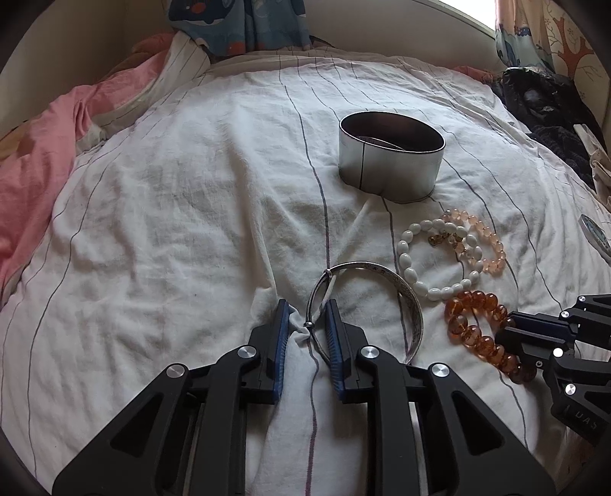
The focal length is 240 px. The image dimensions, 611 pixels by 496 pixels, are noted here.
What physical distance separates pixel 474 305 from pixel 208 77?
2.552 ft

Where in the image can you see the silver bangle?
(408,301)

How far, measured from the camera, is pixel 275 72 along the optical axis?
53.2 centimetres

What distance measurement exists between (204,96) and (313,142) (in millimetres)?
367

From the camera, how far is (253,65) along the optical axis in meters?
0.549

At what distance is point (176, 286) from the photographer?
0.376ft

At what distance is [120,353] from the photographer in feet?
0.282

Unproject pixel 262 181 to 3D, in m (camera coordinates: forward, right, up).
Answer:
(0.155, -0.028, 0.046)

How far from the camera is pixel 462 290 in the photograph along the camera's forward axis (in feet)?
0.409

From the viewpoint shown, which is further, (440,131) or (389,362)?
(440,131)

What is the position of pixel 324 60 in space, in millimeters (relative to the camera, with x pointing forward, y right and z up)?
(561, 64, 588)

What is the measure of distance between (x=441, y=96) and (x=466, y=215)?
1.939 feet

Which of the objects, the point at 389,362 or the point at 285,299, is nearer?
the point at 389,362

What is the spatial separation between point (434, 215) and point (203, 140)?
230 mm

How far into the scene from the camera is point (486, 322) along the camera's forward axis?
10.9cm

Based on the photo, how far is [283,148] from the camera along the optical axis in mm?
209

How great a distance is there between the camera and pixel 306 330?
10.5cm

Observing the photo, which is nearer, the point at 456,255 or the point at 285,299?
the point at 285,299
